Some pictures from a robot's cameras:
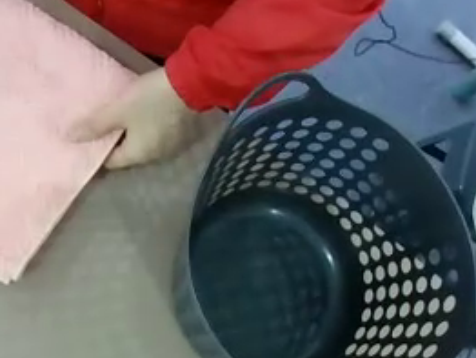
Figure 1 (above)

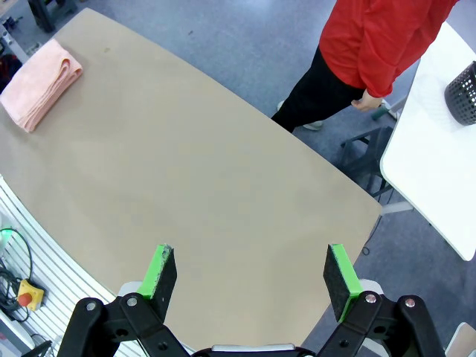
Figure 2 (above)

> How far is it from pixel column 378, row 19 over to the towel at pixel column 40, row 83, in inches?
36.6 inches
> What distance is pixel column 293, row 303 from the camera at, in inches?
24.5 inches
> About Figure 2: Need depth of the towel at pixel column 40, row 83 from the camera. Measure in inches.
24.4 inches
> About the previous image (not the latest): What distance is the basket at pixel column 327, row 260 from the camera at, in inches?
27.3 inches
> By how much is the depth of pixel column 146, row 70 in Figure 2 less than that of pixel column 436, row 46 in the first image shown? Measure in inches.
56.4 inches
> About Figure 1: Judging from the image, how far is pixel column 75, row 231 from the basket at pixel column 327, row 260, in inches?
10.5 inches
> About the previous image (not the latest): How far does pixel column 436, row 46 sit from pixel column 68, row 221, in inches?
69.7 inches
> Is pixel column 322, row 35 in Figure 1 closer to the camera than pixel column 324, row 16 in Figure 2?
yes
